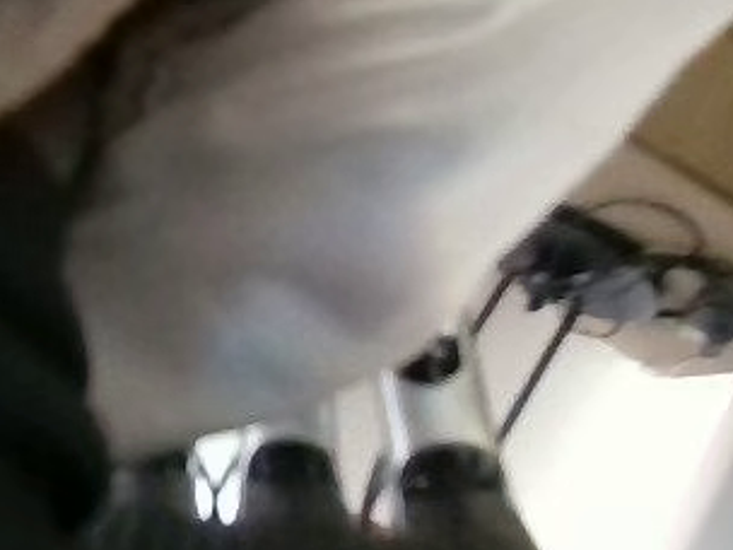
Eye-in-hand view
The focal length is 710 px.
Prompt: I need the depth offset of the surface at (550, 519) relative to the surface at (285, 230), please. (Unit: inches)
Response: The surface at (550, 519) is 35.7 in farther back.

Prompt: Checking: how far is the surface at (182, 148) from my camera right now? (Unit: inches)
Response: Roughly 3.7 in.

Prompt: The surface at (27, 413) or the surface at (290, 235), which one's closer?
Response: The surface at (27, 413).

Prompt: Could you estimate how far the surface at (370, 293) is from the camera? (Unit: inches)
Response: Close to 4.2 in.

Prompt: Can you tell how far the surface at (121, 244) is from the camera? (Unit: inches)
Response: 3.9 in from the camera.

